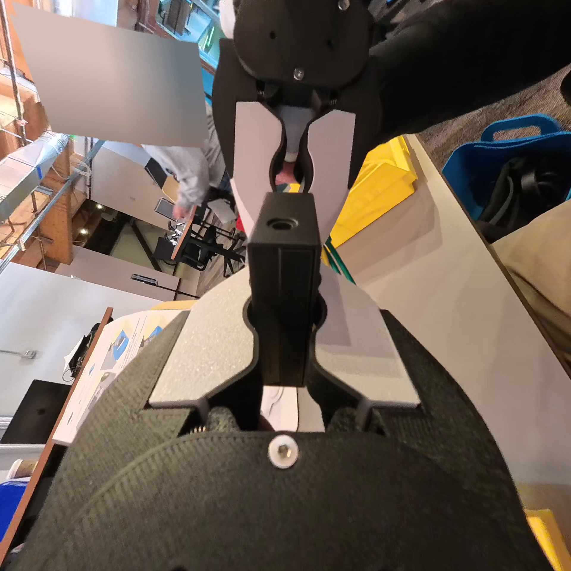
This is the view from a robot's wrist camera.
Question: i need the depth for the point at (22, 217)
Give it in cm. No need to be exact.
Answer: approx. 420 cm

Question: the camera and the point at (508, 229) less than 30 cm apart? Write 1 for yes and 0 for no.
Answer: 0

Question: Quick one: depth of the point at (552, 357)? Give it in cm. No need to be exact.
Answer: approx. 23 cm

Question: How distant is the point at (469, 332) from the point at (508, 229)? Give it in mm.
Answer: approx. 674 mm

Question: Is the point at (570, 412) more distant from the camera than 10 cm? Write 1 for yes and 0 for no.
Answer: 1

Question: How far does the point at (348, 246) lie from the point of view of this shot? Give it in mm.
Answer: approx. 529 mm

